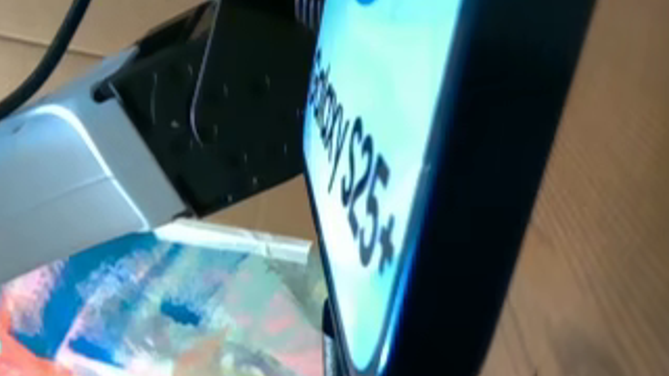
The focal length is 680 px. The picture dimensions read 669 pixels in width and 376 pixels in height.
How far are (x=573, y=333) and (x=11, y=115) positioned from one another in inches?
12.57

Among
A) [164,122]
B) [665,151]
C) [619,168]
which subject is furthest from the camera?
[619,168]

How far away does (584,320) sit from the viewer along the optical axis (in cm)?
38.8

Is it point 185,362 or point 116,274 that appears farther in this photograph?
point 185,362

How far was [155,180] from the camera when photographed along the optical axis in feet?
0.750

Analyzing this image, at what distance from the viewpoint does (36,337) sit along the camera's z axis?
40.37 inches

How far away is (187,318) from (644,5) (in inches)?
31.35

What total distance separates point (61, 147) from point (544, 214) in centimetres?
33.8

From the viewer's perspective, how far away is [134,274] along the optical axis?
976 mm

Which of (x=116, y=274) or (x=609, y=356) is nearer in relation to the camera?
(x=609, y=356)

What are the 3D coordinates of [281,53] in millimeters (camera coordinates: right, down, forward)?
(-16, -40, 206)

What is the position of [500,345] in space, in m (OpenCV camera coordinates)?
(0.122, 0.116, 0.495)

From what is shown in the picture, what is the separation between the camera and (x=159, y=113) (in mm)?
218

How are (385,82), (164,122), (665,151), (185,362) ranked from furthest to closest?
(185,362), (665,151), (164,122), (385,82)

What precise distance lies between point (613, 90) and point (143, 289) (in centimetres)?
76.1

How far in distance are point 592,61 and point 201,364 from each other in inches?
31.35

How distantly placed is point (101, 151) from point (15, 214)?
0.159ft

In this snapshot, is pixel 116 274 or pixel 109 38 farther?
pixel 116 274

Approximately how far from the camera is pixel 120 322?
39.87 inches

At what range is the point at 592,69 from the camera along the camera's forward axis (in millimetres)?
439

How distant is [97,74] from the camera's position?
0.762 ft

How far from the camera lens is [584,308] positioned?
1.282ft

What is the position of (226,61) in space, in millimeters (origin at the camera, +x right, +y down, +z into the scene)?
(-33, -38, 207)
